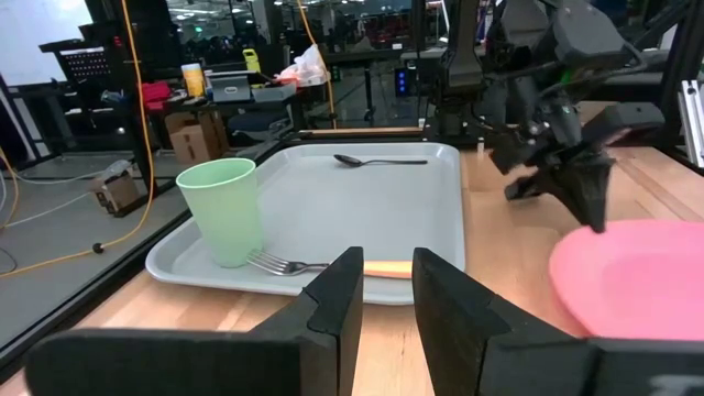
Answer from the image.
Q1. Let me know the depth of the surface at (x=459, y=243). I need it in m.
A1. 0.396 m

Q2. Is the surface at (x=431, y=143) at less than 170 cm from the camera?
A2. Yes

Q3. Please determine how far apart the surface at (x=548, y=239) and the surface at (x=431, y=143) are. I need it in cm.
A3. 32.1 cm

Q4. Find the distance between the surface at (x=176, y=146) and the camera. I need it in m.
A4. 3.232 m

